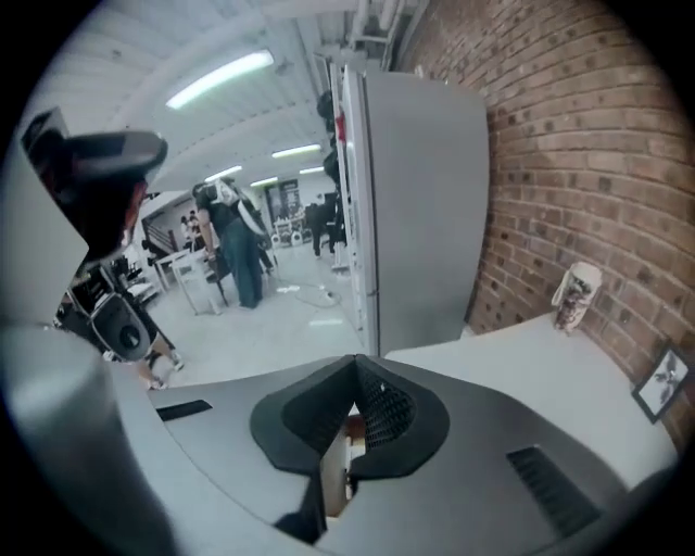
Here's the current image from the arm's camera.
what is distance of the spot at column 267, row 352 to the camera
126.8 centimeters
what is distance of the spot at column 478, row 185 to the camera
49.9 centimeters
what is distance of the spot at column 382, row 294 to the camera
67.1 centimeters
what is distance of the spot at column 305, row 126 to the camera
273.4 centimeters
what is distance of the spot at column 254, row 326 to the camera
157.5 centimeters
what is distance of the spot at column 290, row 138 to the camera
284.8 centimeters
